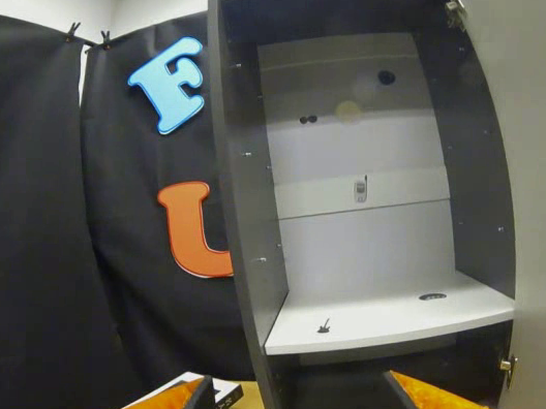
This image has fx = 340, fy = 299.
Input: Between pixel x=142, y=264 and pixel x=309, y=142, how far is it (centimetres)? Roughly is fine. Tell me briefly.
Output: Somewhere around 60 centimeters.
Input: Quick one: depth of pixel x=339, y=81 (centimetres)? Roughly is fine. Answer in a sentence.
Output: Pixel x=339, y=81 sits about 61 centimeters away.
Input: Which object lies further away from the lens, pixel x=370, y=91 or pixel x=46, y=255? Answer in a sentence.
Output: It's pixel x=46, y=255.
